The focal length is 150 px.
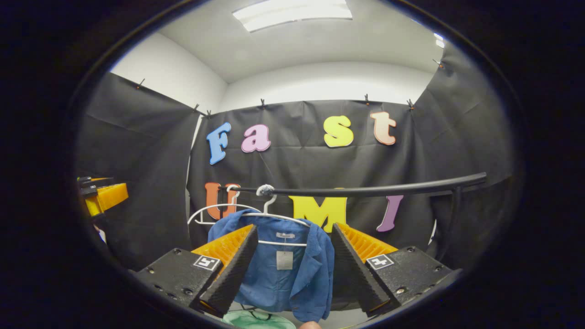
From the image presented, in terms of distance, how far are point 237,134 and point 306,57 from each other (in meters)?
2.10

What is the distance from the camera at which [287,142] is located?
36.29 inches

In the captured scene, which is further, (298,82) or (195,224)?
(298,82)

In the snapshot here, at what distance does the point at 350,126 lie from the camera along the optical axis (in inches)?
35.08

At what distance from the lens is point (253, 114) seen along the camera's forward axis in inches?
40.94

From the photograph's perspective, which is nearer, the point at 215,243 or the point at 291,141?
the point at 215,243

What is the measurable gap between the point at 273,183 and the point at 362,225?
593mm

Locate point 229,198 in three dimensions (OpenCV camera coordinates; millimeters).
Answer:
(-394, 212, 819)

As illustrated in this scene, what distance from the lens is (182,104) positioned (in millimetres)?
876

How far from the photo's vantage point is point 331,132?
89.5 cm

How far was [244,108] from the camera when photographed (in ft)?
3.52

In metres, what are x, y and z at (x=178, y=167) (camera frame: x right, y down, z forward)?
(-0.824, -0.008, 0.816)

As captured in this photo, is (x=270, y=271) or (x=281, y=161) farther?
(x=281, y=161)

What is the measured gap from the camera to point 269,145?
930 millimetres

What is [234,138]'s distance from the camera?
958mm

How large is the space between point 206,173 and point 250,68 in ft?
7.73

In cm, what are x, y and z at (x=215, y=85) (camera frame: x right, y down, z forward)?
(-143.6, -172.8, 200.9)

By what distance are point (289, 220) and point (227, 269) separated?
347 mm

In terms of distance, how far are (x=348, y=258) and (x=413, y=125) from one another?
122.2 cm

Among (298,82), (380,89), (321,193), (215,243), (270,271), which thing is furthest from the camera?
(298,82)

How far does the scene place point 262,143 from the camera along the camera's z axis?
938mm

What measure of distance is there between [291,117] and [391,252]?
41.04 inches

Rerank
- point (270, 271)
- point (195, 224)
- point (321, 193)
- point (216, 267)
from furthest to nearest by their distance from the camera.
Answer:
1. point (195, 224)
2. point (270, 271)
3. point (321, 193)
4. point (216, 267)
